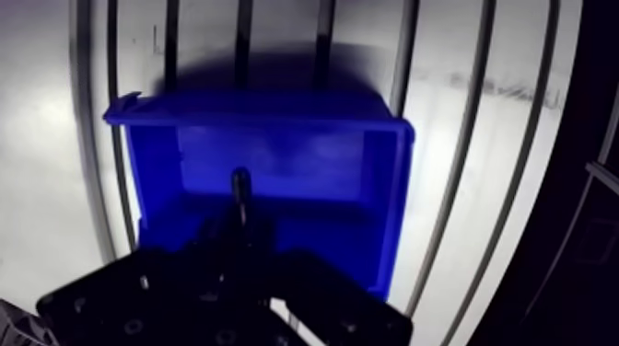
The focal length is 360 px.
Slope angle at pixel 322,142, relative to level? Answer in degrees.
2
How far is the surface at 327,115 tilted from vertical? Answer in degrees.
2
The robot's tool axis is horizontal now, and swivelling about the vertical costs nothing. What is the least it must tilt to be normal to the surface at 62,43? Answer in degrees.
90
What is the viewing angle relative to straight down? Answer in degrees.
24
